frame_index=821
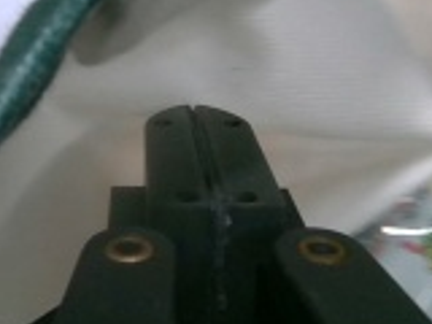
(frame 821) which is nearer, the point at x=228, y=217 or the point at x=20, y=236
The point at x=228, y=217 is closer to the camera.
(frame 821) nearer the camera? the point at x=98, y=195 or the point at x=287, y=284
The point at x=287, y=284 is in front.
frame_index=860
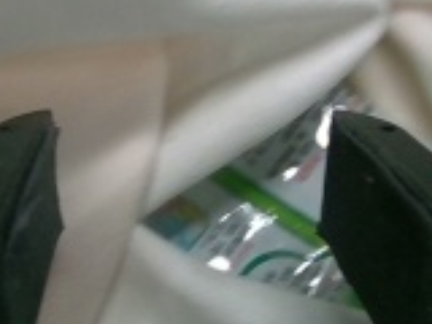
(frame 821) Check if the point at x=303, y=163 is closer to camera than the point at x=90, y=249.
No.
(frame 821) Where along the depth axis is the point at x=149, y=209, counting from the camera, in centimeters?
The depth is 8.3 centimetres.
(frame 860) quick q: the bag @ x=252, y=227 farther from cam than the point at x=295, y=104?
Yes.
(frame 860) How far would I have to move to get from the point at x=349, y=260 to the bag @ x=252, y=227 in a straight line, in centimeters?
About 5.7 centimetres apart.
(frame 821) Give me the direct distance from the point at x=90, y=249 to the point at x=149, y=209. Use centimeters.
That's roughly 1.3 centimetres.
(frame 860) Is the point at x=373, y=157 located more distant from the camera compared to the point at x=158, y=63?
No.
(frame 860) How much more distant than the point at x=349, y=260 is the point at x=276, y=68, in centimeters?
The point at x=276, y=68 is farther by 2.3 centimetres.
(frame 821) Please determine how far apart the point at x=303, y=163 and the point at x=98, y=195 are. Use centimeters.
My estimate is 6.8 centimetres.
